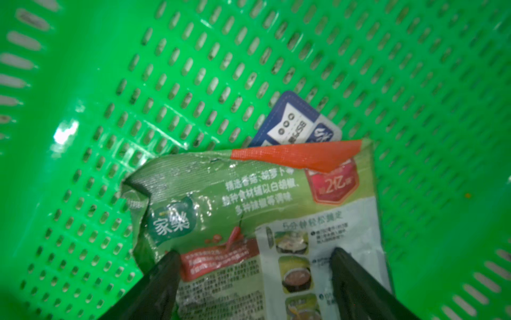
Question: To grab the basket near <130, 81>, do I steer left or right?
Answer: Left

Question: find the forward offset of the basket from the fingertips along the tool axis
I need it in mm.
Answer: ~22 millimetres

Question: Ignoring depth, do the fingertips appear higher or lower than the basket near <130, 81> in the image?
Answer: Lower

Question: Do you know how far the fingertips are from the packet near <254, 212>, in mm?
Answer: ~30 millimetres

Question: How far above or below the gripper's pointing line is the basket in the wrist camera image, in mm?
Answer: Up 80 millimetres

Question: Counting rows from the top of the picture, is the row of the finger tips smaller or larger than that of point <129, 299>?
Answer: Smaller

